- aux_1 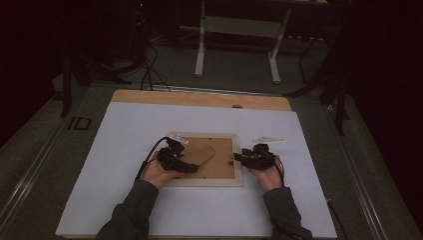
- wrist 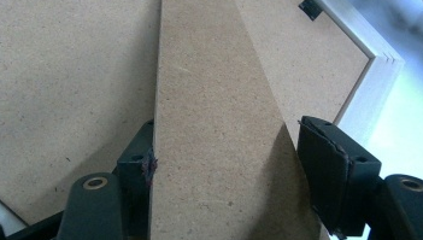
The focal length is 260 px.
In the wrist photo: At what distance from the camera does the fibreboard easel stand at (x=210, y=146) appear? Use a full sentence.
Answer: The fibreboard easel stand at (x=210, y=146) is at a depth of 8.3 cm.
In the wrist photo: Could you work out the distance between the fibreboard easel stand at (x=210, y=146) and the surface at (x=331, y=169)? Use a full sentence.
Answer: From the fibreboard easel stand at (x=210, y=146) to the surface at (x=331, y=169) it is 3.6 cm.
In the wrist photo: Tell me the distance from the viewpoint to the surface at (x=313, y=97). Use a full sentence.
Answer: The distance from the camera to the surface at (x=313, y=97) is 15.9 cm.
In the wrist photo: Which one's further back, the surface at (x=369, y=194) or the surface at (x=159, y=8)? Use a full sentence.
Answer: Comparing how far the surface at (x=369, y=194) and the surface at (x=159, y=8) are from the camera, the farther is the surface at (x=159, y=8).
